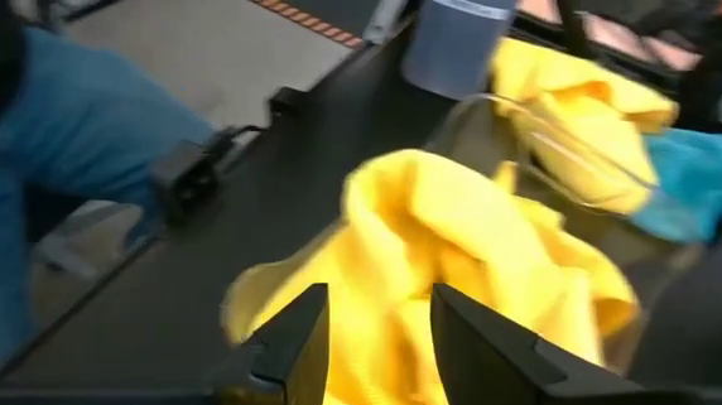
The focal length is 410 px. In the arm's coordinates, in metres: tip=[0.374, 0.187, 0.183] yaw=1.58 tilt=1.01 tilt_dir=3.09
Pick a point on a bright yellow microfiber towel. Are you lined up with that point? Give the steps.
Bright yellow microfiber towel: pixel (603, 109)
Where the gripper would land if it went straight down: (352, 383)
Error right in the image ≈ 0.261 m
Error up in the image ≈ 0.287 m
Image right, in the arm's axes = (cos(yaw), sin(yaw)) = (cos(1.58), sin(1.58)) = (-0.009, 1.000)
Image up, in the arm's axes = (-sin(yaw), cos(yaw)) = (-1.000, -0.009)
Move = error right × image right + error up × image up = 0.261 × (-0.009, 1.000) + 0.287 × (-1.000, -0.009) = (-0.289, 0.258) m
Goal = tip + move = (0.374, 0.187) + (-0.289, 0.258) = (0.085, 0.445) m
Length of the move = √((-0.289)² + 0.258²) = 0.387 m
Lined up (within 0.02 m)? 0.387 ≥ 0.02, so no
